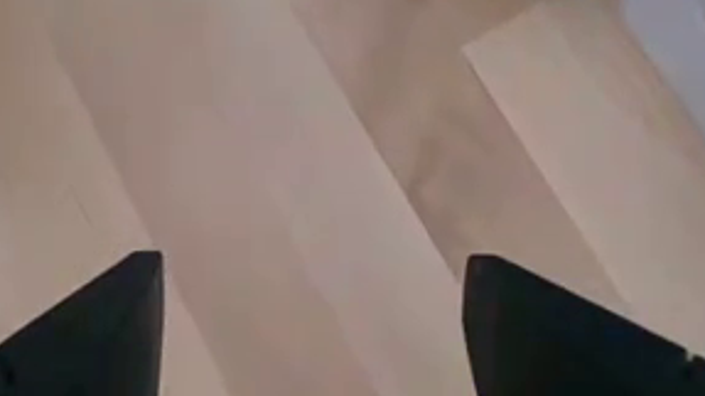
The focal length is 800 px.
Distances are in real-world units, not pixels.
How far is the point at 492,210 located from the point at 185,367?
12.7 cm

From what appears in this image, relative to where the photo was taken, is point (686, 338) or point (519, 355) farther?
point (686, 338)

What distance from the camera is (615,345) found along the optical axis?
0.268ft

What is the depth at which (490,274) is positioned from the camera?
0.339 feet

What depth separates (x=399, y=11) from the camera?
315mm

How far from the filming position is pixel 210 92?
310mm

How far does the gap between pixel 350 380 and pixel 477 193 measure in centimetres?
8.3

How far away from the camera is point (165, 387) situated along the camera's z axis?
0.963 feet

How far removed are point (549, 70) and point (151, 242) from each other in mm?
165

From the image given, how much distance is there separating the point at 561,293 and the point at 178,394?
0.224m

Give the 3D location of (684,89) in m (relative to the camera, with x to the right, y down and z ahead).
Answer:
(0.117, -0.039, 0.301)

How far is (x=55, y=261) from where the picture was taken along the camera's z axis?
0.300 m

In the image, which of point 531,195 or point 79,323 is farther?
point 531,195

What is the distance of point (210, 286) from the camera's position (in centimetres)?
29.9

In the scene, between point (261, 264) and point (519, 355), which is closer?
point (519, 355)

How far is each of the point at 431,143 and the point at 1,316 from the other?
0.178 m

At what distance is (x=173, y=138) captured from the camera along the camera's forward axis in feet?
1.008

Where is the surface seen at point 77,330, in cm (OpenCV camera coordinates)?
(-2.7, 1.3, 7.7)

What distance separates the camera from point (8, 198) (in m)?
0.303

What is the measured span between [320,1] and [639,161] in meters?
0.134

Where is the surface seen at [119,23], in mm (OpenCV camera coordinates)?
(-96, -71, 314)
